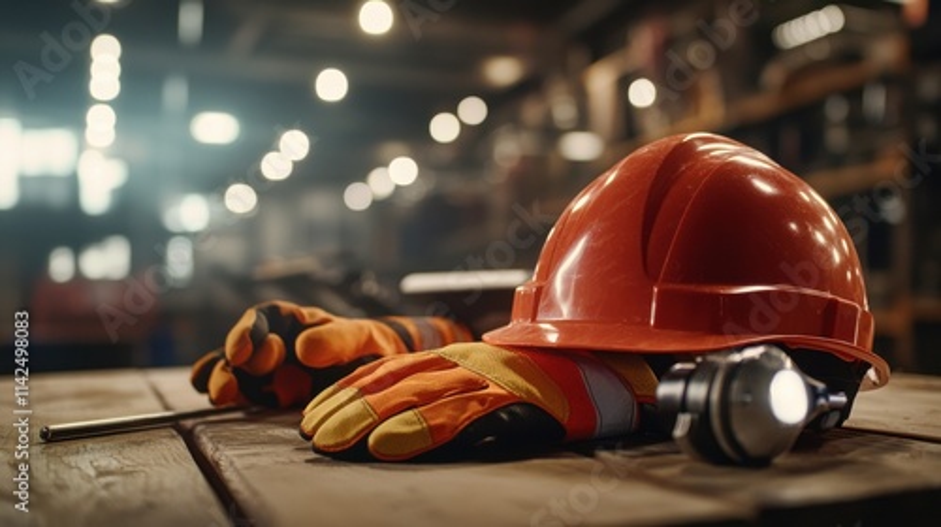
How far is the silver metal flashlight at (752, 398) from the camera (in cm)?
70.6
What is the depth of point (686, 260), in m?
0.808
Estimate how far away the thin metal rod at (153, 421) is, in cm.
85.8
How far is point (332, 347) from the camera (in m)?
0.946
